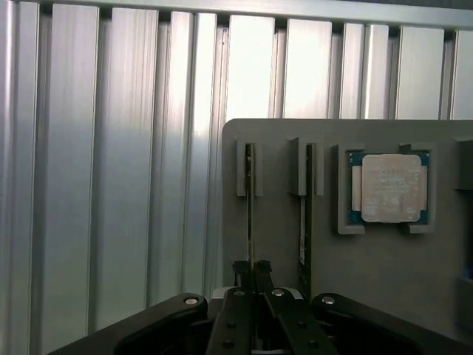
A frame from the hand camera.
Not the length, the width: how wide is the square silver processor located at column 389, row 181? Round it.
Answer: 5 centimetres
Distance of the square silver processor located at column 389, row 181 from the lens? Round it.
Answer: 18 centimetres
